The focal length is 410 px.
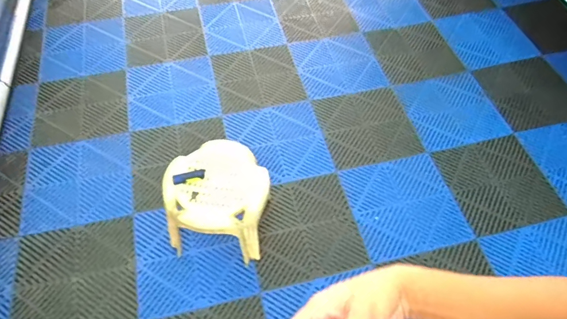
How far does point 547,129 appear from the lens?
176.1 cm

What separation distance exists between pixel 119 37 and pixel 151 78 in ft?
1.21

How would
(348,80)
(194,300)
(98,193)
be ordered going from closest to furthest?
(194,300)
(98,193)
(348,80)

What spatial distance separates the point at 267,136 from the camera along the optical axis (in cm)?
176.5

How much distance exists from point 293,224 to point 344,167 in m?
0.35

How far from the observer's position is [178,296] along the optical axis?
1394 mm

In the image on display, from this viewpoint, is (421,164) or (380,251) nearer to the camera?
(380,251)

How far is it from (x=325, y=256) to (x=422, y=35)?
1.38m

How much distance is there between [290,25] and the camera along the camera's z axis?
2.14 metres

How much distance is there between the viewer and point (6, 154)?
5.236 feet

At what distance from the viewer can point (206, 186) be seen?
51.20 inches

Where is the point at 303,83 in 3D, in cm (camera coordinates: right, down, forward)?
(9.5, -36.5, 198.6)

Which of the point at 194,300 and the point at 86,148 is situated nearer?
the point at 194,300

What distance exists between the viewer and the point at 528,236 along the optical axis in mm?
1509

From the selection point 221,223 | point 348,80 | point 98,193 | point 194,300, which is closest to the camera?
point 221,223

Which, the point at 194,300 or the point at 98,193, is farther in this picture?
the point at 98,193

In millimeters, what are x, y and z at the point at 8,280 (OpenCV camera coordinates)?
(-932, 409, 1401)

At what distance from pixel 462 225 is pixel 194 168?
100.5 centimetres

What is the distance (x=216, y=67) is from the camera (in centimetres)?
201.3

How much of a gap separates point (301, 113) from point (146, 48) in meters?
0.88

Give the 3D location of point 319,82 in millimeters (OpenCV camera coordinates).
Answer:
(170, -363, 1963)

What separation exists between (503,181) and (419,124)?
409 mm

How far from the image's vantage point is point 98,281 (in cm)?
141.9
